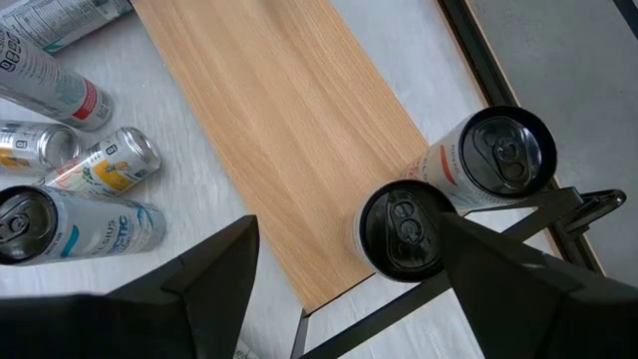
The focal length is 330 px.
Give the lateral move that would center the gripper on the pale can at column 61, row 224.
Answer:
18.7 centimetres left
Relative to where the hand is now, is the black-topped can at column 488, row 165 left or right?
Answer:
right
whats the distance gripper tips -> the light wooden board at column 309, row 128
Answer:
about 24.6 centimetres
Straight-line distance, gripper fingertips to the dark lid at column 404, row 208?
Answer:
about 7.4 centimetres
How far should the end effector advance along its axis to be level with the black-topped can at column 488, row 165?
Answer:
about 7.4 centimetres
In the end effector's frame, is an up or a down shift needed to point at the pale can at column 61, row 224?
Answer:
down
